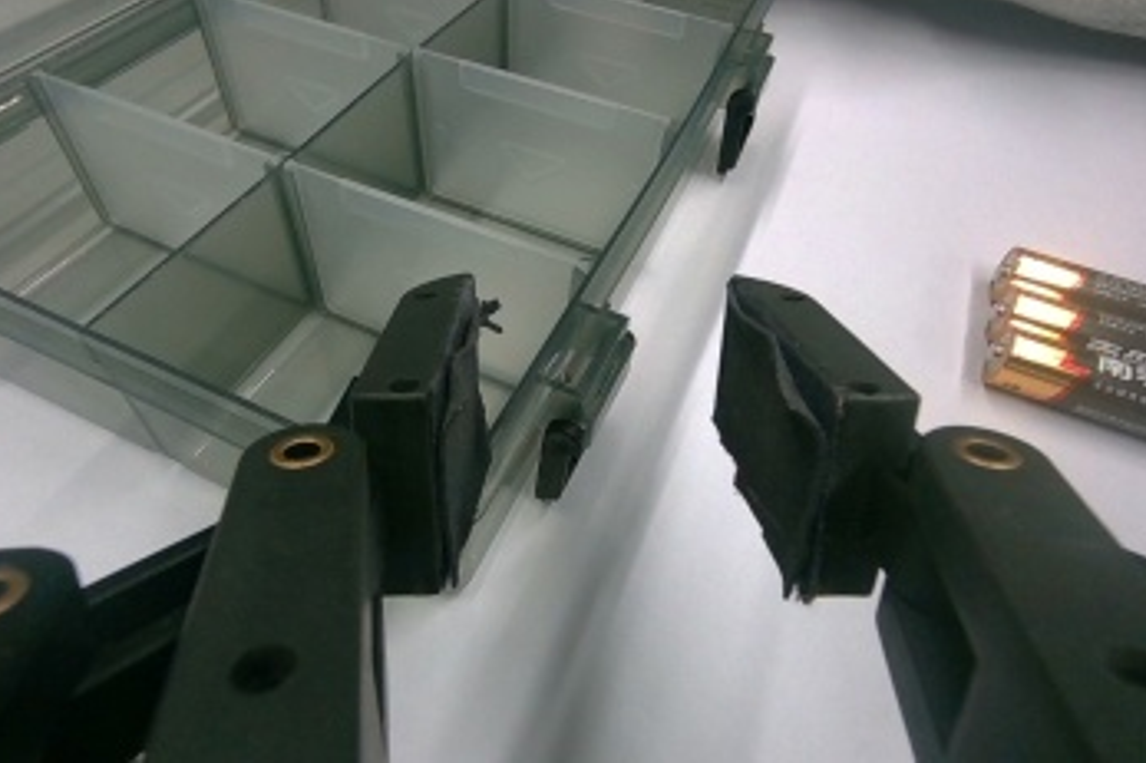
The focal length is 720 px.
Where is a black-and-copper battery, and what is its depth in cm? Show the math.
Position in the image: (1108, 381)
Opposite edges: (1113, 425), (1132, 348)
Size in pixels = √((1132 − 1113)² + (425 − 348)²) = 79 px
Physical size ≈ 1.8 cm
Distance from the camera = focal length × physical size ÷ size in pixels = 720 × 1.8 ÷ 79 = 16.4 cm
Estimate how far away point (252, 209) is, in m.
0.134
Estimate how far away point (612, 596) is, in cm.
13.0
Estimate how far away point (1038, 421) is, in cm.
16.3
